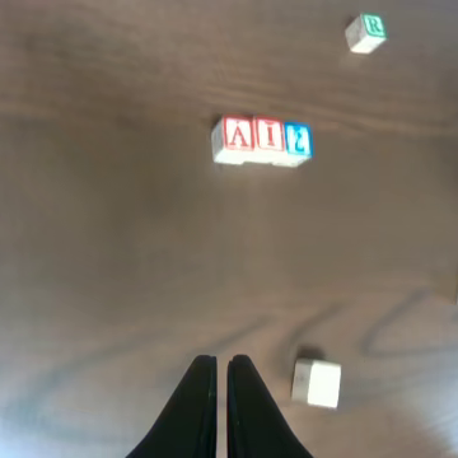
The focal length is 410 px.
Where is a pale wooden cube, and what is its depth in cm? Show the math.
Pixel: (316, 379)
Opposite edges: (294, 380), (338, 386)
Apparent size = sqrt((338 - 294)**2 + (386 - 380)**2) = 44 px
Physical size ~ 3.7 cm
Depth = focal length * physical size / apparent size = 410 * 3.7 / 44 = 34.5 cm
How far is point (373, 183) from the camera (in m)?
0.45
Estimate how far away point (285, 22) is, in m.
0.45
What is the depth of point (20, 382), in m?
0.29
